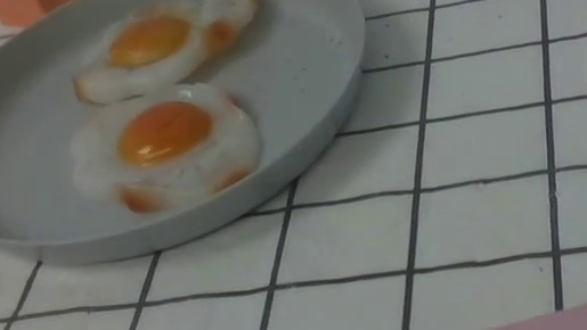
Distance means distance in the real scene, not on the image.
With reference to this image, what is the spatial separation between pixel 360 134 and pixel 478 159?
0.052 m

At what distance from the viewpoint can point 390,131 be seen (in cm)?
39.5

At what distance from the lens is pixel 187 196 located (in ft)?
1.278

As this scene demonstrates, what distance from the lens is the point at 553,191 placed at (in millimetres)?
342

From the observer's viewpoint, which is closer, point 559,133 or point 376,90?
point 559,133

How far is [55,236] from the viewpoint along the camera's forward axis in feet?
1.322

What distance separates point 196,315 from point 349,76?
113mm

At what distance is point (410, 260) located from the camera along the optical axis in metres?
0.338

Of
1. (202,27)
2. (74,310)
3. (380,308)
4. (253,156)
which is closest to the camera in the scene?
(380,308)

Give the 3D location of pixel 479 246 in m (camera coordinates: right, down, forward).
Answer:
(0.060, 0.026, 0.333)

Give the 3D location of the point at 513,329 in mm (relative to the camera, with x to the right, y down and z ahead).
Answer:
(56, 42, 257)

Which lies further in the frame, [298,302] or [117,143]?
[117,143]

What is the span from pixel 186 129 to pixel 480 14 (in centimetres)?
13.1

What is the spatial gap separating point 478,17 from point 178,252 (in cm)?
16.1

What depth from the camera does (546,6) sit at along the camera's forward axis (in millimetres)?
426

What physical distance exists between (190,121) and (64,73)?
0.316 ft

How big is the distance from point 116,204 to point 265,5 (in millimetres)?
130

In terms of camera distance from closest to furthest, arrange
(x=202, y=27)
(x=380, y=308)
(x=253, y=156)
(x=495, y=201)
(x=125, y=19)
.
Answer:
(x=380, y=308), (x=495, y=201), (x=253, y=156), (x=202, y=27), (x=125, y=19)

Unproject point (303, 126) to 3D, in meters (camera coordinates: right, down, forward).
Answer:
(0.004, -0.015, 0.408)

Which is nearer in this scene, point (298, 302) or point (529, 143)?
point (298, 302)

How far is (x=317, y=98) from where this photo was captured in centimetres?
42.1

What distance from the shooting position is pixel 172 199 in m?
0.391

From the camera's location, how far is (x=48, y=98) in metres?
0.480
